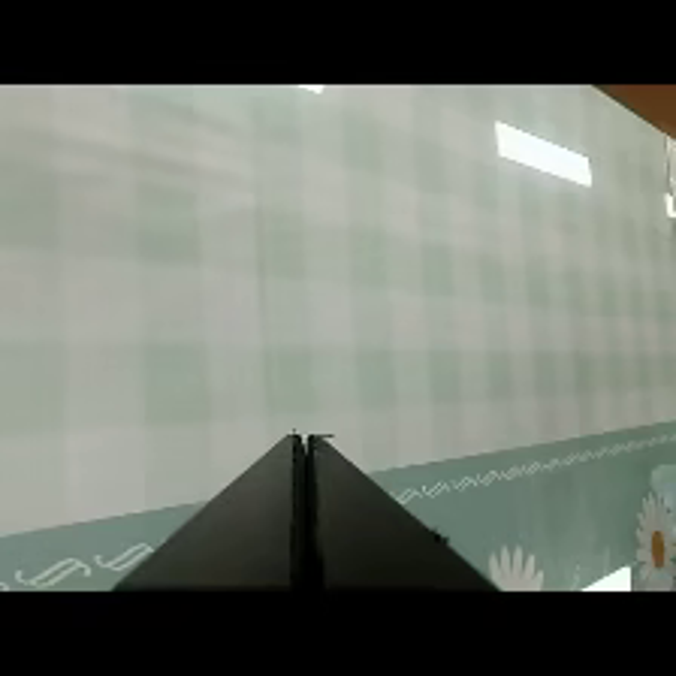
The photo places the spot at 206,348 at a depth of 369mm.
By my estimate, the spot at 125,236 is 342mm from the camera.
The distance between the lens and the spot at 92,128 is 334mm.
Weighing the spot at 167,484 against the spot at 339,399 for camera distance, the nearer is the spot at 167,484.
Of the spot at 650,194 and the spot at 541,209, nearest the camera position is the spot at 541,209.
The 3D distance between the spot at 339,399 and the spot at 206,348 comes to 102mm.
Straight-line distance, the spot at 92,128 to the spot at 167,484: 170mm.
